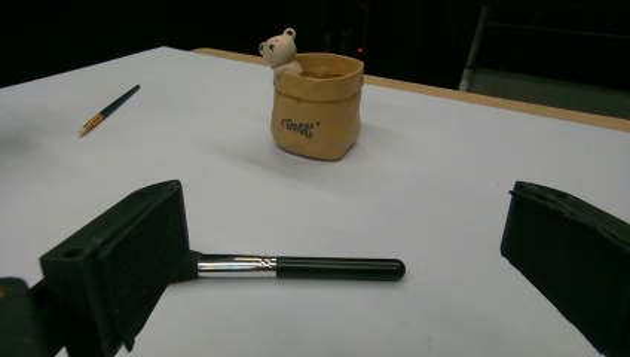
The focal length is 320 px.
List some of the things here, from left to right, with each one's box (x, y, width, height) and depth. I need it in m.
1. black makeup brush: [171, 251, 235, 32]; 0.186 m
2. tan bear pot: [270, 54, 94, 107]; 0.265 m

